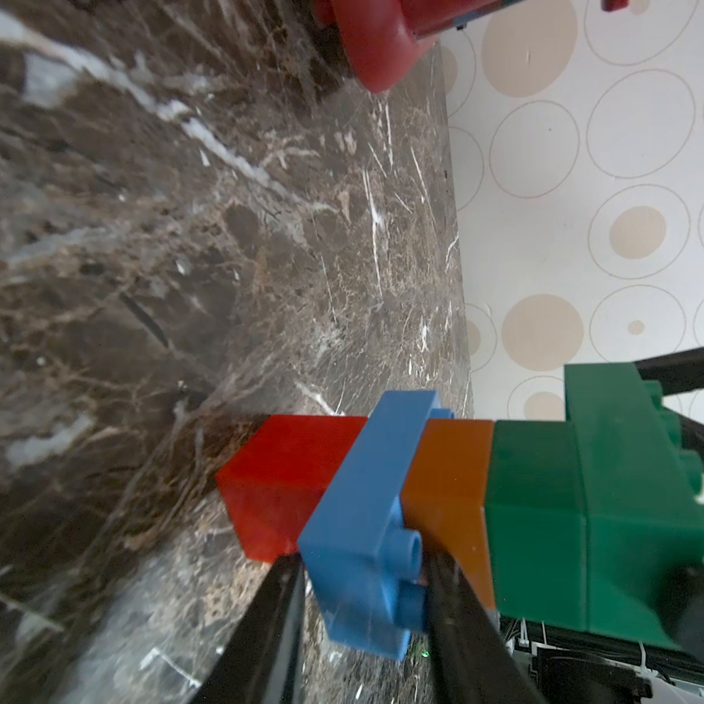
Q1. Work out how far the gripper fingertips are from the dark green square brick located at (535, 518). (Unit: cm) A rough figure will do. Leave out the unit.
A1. 4

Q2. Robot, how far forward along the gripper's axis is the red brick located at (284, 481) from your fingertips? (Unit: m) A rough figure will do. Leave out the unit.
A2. 0.02

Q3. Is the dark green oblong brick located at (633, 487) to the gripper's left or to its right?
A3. right

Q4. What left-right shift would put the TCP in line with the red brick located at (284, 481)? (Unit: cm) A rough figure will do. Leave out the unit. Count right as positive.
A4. -2

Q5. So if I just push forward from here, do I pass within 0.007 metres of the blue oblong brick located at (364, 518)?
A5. no

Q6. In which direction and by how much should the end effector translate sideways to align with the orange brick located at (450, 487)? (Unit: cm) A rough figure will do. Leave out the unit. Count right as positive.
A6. +2

